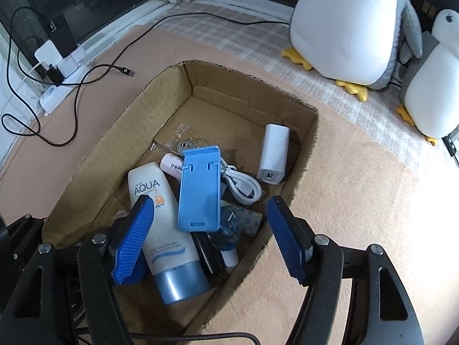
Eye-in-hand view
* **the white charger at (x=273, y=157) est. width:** 0.023 m
